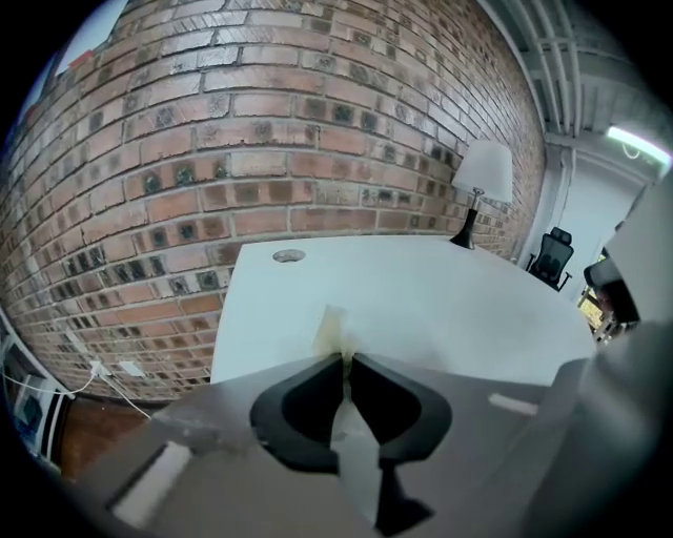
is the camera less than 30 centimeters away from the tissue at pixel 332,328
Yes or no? yes
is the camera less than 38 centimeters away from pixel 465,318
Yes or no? yes
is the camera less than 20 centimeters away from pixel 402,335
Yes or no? yes
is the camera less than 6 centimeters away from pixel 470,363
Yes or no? no
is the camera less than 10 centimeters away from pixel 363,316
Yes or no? no
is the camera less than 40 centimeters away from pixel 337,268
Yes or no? yes
